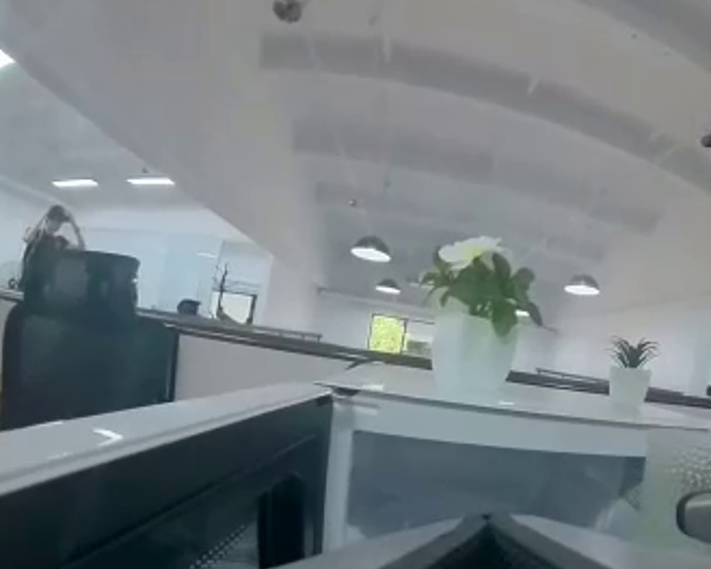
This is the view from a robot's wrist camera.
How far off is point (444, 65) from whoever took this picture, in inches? 111.4 in
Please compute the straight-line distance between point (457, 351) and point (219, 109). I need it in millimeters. 3682 mm
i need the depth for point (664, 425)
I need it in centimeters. 16.8 cm
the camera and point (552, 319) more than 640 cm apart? Nope
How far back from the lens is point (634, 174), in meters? 2.740 m
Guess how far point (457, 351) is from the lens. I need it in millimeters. 268 mm
